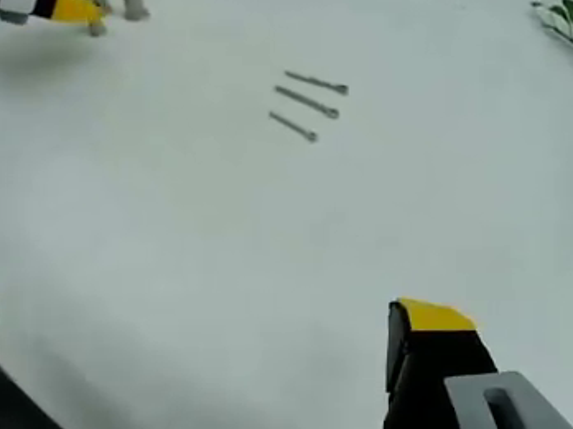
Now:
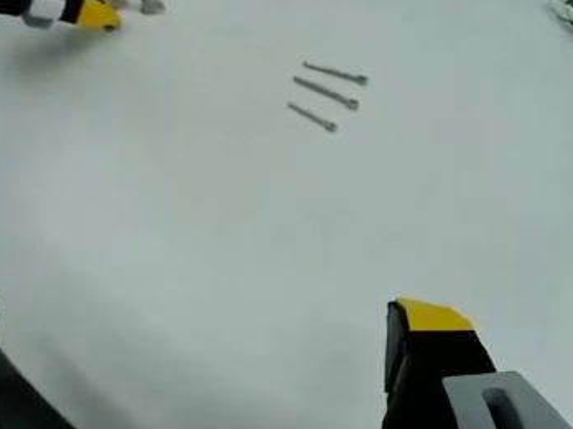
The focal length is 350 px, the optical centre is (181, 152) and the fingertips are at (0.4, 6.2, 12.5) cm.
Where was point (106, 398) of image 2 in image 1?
[104, 399]
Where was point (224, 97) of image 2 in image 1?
[208, 105]
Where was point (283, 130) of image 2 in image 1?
[268, 137]
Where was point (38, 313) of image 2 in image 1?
[32, 315]
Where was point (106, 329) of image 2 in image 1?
[95, 333]
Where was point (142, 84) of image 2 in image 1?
[127, 91]
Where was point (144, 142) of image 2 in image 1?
[128, 148]
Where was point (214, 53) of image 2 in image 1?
[198, 60]
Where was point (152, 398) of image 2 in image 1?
[149, 400]
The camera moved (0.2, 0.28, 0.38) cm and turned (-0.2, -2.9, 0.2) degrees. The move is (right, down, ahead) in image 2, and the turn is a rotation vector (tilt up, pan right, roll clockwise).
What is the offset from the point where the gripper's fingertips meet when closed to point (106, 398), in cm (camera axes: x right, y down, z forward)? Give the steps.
Match in image 1: (104, 399)
Lens distortion: too large to triangulate
Depth ≈ 13.4 cm
Right of the camera ≈ -3.6 cm
Down from the camera ≈ 11.8 cm
From the fingertips = (right, down, depth) − fingertips = (-3.6, 11.8, 13.4) − (0.4, 6.2, 12.5) = (-4.0, 5.6, 0.9) cm
Would closing now pinch that exact spot? no
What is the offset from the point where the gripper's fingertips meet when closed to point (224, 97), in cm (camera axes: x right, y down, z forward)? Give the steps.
Match in image 1: (208, 105)
Lens distortion: small
With the camera's turn undone = (208, 105) rotated by (0.2, 2.9, -0.2) degrees = (226, 103)
Parallax in y = 103 − 97 = 6 px, too small to triangulate
Depth ≈ 24.9 cm
Right of the camera = (x − centre x) × depth / focal length = (224 − 181) × 24.9 / 350 = 3.1 cm
Down from the camera = (y − centre y) × depth / focal length = (97 − 152) × 24.9 / 350 = -3.9 cm
From the fingertips = (right, down, depth) − fingertips = (3.1, -3.9, 24.9) − (0.4, 6.2, 12.5) = (2.7, -10.1, 12.4) cm
Would closing now pinch that exact spot? no
